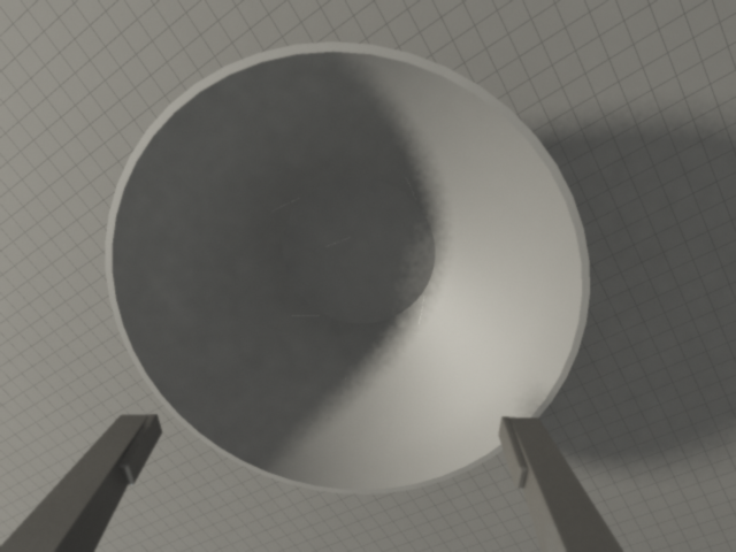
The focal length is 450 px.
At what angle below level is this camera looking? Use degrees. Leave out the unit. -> 68
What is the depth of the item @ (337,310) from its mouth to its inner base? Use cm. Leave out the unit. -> 5.6
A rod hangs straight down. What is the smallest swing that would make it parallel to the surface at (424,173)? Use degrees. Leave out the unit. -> 42
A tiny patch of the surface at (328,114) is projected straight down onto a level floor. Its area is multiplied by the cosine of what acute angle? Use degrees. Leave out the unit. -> 53
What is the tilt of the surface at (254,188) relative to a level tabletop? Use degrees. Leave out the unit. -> 49
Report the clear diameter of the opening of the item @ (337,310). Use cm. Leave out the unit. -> 14.6
